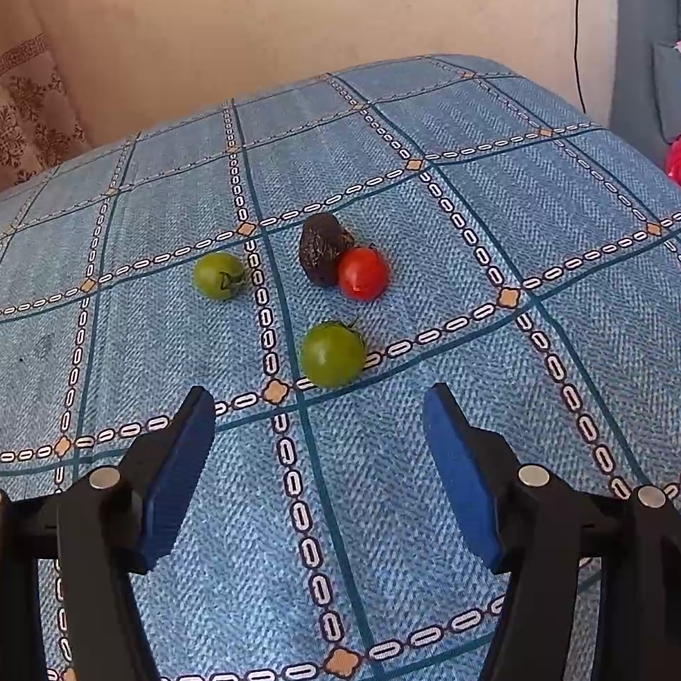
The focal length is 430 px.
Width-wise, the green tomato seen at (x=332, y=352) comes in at 2.9 centimeters.
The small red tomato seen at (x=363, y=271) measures 2.6 centimeters across.
